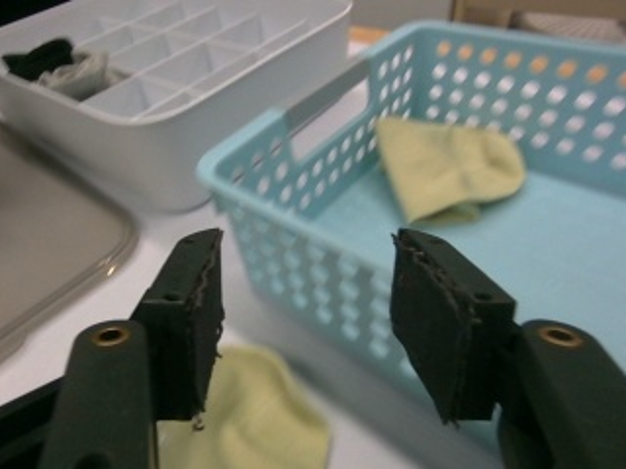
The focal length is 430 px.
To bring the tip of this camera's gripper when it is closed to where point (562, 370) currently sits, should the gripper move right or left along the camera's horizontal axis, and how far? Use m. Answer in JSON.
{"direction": "right", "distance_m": 0.037}

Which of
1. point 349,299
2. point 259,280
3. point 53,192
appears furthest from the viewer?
point 53,192

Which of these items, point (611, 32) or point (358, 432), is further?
point (611, 32)

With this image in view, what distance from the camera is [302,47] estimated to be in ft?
1.014

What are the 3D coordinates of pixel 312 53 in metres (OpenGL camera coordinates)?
(-0.001, 0.137, -0.323)

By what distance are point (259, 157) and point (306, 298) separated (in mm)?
76

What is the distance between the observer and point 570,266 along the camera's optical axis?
0.792 ft

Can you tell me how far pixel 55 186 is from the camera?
1.068ft

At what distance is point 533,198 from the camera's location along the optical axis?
28.2cm

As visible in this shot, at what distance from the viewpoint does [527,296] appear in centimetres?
22.9

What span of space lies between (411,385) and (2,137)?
0.433 meters

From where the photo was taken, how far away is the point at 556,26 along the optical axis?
1.681 metres

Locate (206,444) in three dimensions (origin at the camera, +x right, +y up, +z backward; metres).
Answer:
(-0.044, -0.087, -0.171)

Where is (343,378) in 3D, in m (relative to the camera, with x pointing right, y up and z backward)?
(0.014, -0.068, -0.202)

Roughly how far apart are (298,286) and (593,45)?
213 mm

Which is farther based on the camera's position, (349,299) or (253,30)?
(253,30)

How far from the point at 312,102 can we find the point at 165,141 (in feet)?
0.295

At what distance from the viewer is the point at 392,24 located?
4.952ft

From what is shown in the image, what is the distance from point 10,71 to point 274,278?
317 millimetres

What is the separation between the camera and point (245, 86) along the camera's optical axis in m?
0.276

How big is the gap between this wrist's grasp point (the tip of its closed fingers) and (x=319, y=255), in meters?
0.055

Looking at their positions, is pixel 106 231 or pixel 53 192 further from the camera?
pixel 53 192

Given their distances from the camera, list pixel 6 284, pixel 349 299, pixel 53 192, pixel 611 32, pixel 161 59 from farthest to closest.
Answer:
pixel 611 32
pixel 161 59
pixel 53 192
pixel 6 284
pixel 349 299

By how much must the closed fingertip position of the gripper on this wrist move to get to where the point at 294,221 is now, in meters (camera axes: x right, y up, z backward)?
(-0.005, 0.011, -0.051)

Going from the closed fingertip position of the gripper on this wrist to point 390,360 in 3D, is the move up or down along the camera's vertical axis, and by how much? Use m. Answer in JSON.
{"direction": "down", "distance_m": 0.048}

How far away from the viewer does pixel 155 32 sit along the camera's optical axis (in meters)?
0.416
